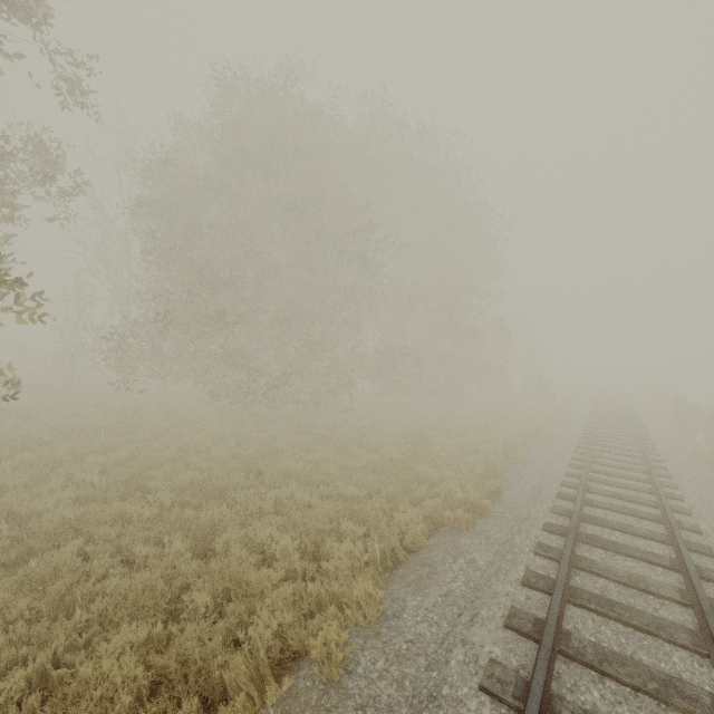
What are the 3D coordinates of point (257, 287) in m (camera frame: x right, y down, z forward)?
(-4.34, -3.03, 15.53)

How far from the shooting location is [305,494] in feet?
26.7

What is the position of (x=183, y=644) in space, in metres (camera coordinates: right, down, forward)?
(-2.04, 3.39, 4.21)

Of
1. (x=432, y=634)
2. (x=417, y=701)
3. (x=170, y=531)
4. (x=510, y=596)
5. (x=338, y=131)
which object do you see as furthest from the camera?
(x=338, y=131)

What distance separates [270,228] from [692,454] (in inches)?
757

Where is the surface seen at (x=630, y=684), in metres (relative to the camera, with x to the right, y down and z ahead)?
(2.73, 3.26, 3.55)

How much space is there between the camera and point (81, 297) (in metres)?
22.7

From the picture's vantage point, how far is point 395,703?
3428mm

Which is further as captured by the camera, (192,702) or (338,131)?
(338,131)

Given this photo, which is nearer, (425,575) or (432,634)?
(432,634)

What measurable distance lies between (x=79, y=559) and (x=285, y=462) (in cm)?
491

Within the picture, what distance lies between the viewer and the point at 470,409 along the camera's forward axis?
69.2 ft

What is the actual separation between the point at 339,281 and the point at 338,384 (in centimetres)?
530

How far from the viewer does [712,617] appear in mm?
4297

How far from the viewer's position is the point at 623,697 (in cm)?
345

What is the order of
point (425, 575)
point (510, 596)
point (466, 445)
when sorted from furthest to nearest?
1. point (466, 445)
2. point (425, 575)
3. point (510, 596)

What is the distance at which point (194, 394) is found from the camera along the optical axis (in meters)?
22.3

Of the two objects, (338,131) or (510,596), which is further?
(338,131)

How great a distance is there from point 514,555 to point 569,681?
90.6 inches

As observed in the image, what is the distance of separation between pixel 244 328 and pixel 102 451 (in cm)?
599

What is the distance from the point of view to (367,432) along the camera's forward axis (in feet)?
48.0

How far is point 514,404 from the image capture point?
84.6ft

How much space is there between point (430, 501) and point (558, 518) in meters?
2.70
